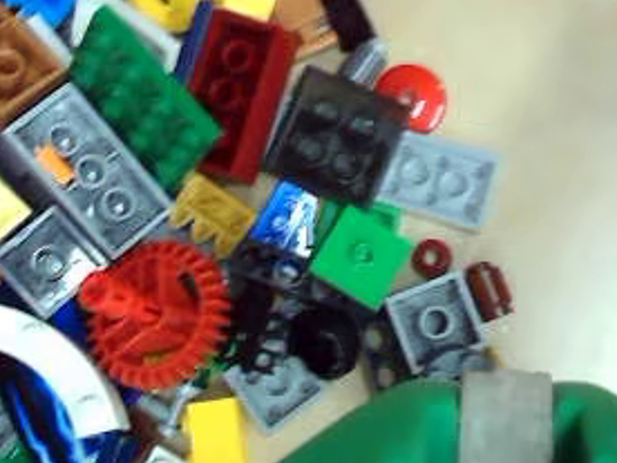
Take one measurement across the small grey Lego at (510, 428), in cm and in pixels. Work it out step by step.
Actual span: about 1.4 cm
Edge pixels: (461, 428), (553, 428)
Span in the image = 553 - 461 = 92 px
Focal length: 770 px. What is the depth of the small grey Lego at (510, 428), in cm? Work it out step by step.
Distance = focal length * actual span / span in the image = 770 * 1.4 / 92 = 11.7 cm
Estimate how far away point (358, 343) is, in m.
0.18
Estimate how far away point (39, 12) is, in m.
0.18
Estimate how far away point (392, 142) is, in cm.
18.0
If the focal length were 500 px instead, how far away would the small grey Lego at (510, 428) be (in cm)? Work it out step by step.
Distance = focal length * actual span / span in the image = 500 * 1.4 / 92 = 7.6 cm
